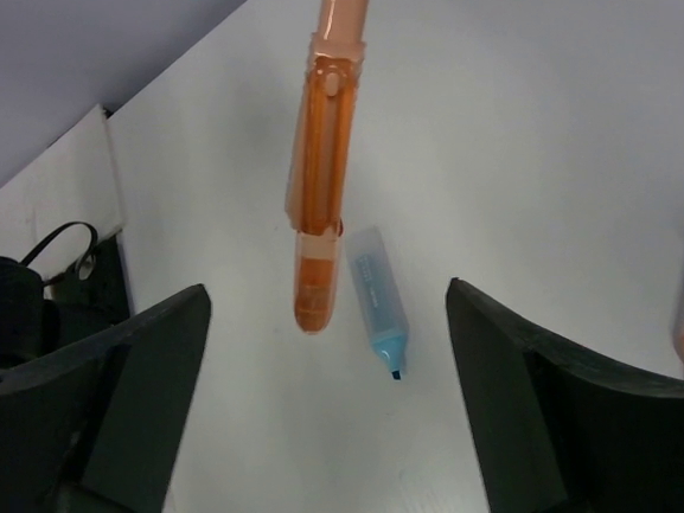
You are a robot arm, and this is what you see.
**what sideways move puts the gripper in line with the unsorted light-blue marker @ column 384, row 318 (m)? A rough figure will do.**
right: 0.03 metres

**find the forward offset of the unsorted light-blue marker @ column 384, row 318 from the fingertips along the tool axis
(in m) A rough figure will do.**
roughly 0.07 metres

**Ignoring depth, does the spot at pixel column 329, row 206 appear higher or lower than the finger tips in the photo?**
higher

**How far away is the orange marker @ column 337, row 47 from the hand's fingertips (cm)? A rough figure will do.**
roughly 8 centimetres

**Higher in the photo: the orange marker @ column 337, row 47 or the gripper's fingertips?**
the orange marker @ column 337, row 47

